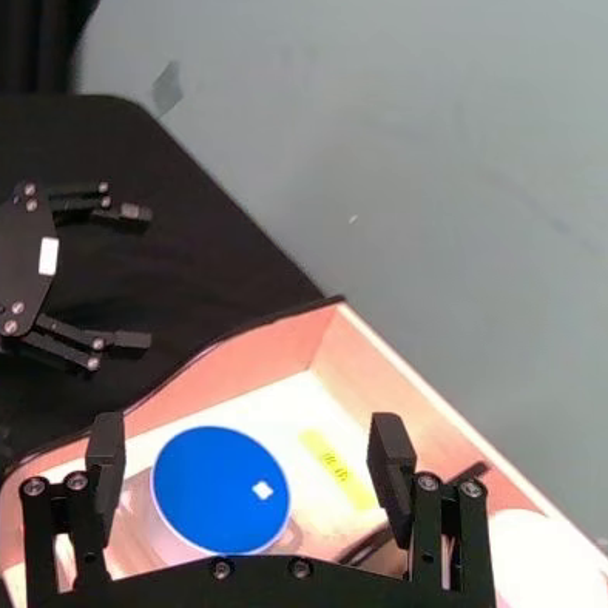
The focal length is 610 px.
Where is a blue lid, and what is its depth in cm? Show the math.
Position in the image: (218, 485)
Edges: (157, 458), (285, 522)
Apparent size = √((285 − 157)² + (522 − 458)²) = 143 px
True size ≈ 5.1 cm
Depth = focal length × true size / apparent size = 610 × 5.1 / 143 = 21.8 cm
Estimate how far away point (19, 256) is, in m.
0.303
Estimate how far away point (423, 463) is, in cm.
30.3
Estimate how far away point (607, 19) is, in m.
0.355
